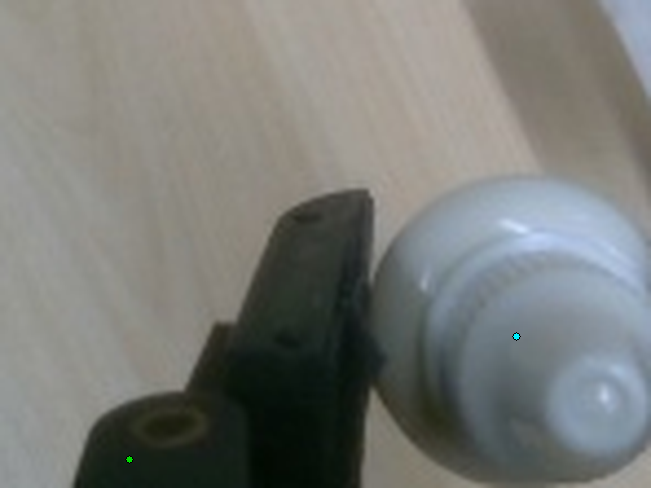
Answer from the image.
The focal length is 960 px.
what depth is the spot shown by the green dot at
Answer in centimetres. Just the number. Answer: 6.8
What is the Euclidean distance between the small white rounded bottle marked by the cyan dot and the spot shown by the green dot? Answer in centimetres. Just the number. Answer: 3.1
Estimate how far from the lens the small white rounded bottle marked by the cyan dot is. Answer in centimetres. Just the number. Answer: 7.7
